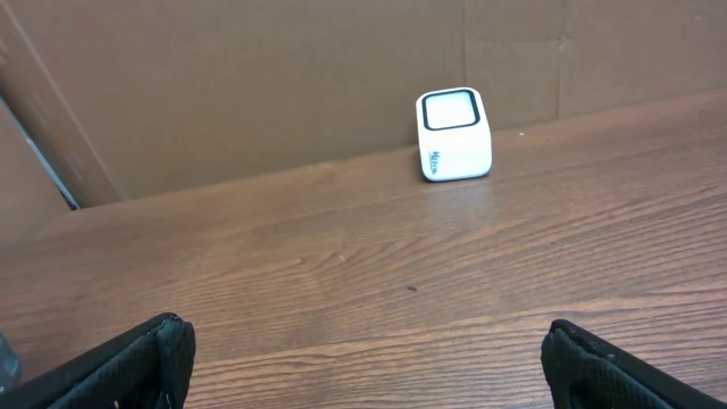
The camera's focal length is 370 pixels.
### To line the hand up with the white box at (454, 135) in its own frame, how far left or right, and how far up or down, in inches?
right by 4.5 inches, then down by 2.2 inches

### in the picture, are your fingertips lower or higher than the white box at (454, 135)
lower

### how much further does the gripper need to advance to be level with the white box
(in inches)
approximately 15.4 inches

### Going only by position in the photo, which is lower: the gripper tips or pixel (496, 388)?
pixel (496, 388)

